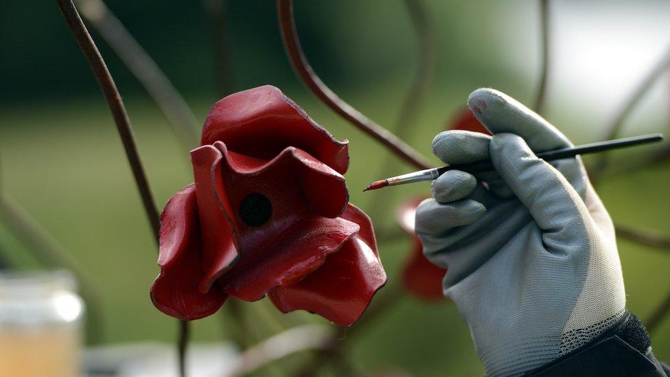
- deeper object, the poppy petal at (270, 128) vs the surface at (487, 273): the surface at (487, 273)
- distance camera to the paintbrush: 69 centimetres
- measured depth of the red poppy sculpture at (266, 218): 61 centimetres
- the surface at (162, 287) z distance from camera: 58 centimetres
